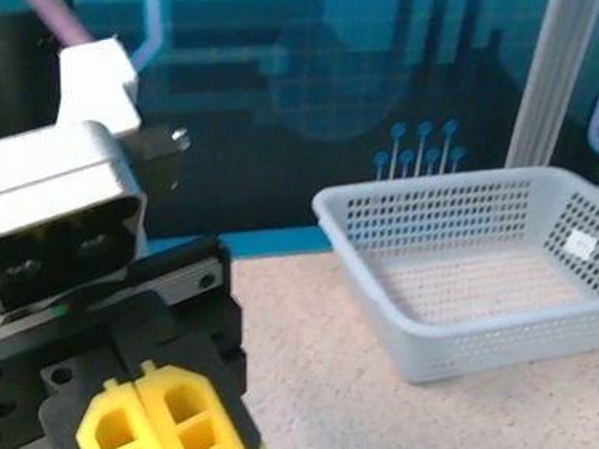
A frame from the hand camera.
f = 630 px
What's the depth to the spot at pixel (593, 206)? No need to be exact. Answer in a sentence. It's roughly 0.77 m from the lens.
The spot at pixel (585, 90) — depth? No need to be exact. Tell me briefly. Looks like 0.81 m.
How far does the camera sit from the spot at pixel (170, 438)? No need to be exact. Tell me briefly. 0.16 m or so.
